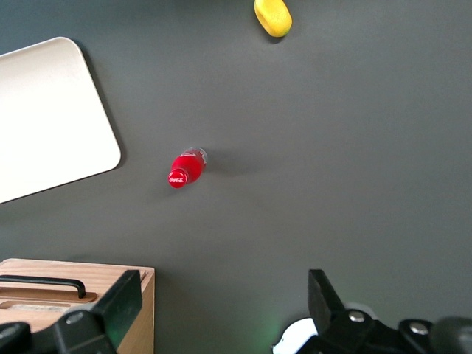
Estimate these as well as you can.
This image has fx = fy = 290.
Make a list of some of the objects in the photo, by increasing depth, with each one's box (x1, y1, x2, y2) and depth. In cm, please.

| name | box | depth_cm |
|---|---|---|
| red Coca-Cola bottle | [168, 148, 207, 188] | 44.4 |
| yellow lemon | [254, 0, 292, 38] | 49.2 |
| wooden box | [0, 259, 155, 354] | 49.5 |
| white object | [0, 37, 121, 203] | 56.6 |

